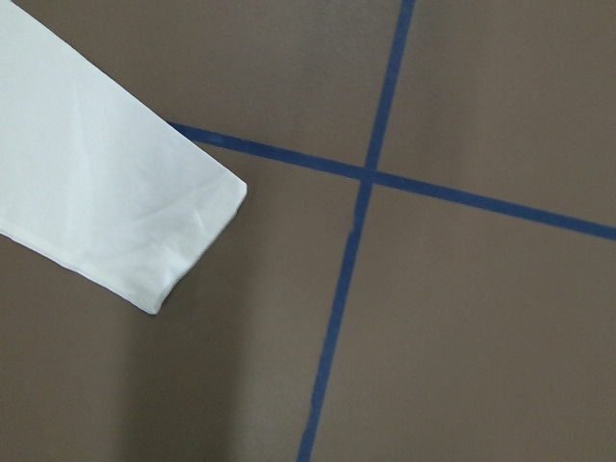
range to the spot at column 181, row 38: 34.0 centimeters
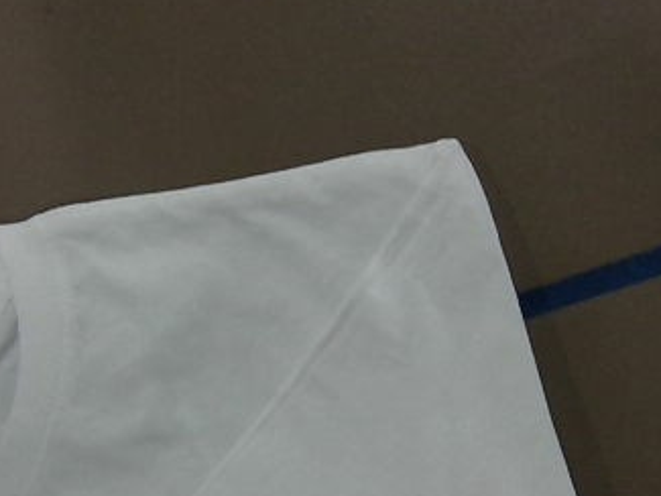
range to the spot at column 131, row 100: 39.9 centimeters
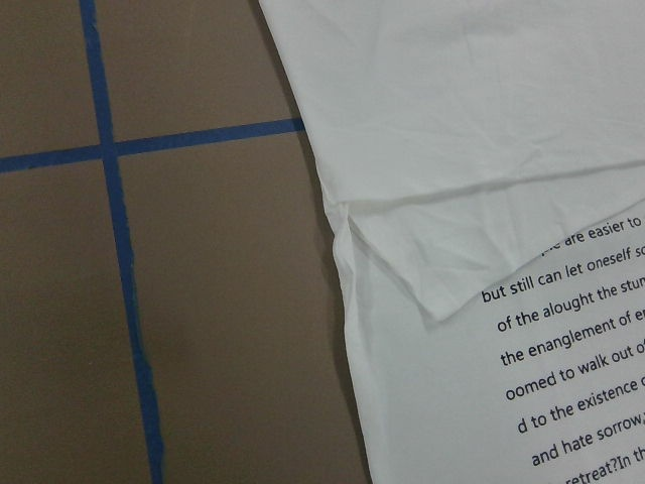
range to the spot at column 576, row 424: 31.3 centimeters
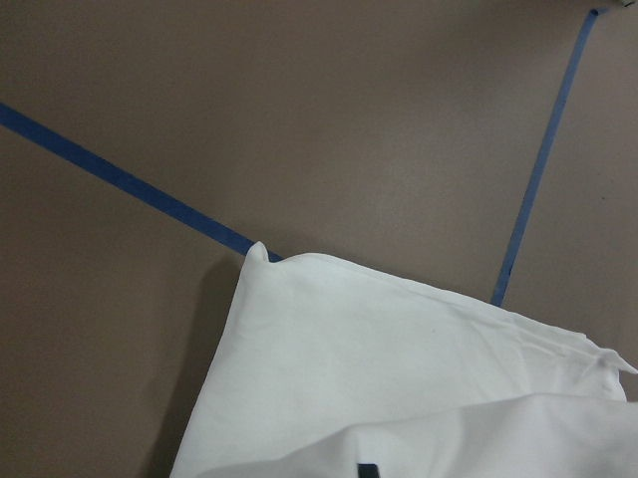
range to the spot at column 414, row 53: 33.7 centimeters
